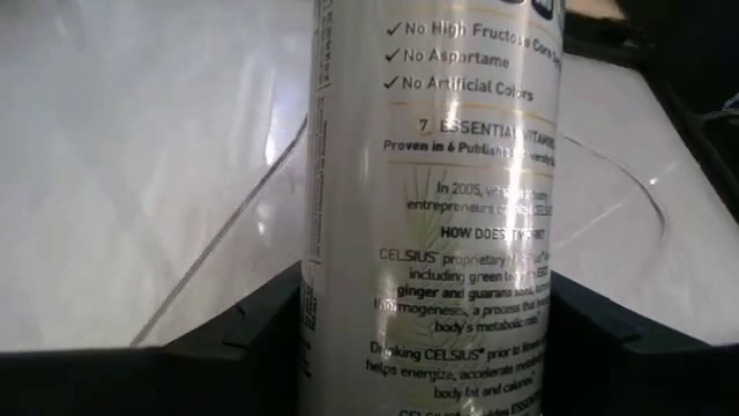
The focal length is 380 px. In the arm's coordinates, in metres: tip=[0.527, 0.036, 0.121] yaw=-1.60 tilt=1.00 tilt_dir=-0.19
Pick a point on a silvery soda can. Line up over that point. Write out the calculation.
Silvery soda can: pixel (439, 208)
Spot straight below the gripper: (412, 272)
Offset right in the picture ≈ -0.012 m (measured parallel to the ground, though from here the point appears right of the landing spot)
Offset up in the picture ≈ -0.012 m (measured parallel to the ground, though from here the point appears above the landing spot)
Picture right, in the arm's axes = (cos(yaw), sin(yaw)) = (cos(-1.60), sin(-1.60)) = (-0.029, -1.000)
Picture up, in the arm's axes = (-sin(yaw), cos(yaw)) = (1.000, -0.029)
Move = offset right * picture right + offset up * picture up = -0.012 * (-0.029, -1.000) + (-0.012) * (1.000, -0.029) = (-0.012, 0.012) m
Target = tip + move = (0.527, 0.036) + (-0.012, 0.012) = (0.515, 0.048) m
Length of the move = sqrt((-0.012)^2 + 0.012^2) = 0.017 m
Lined up to begin with (within 0.02 m)? 0.017 < 0.02, so yes
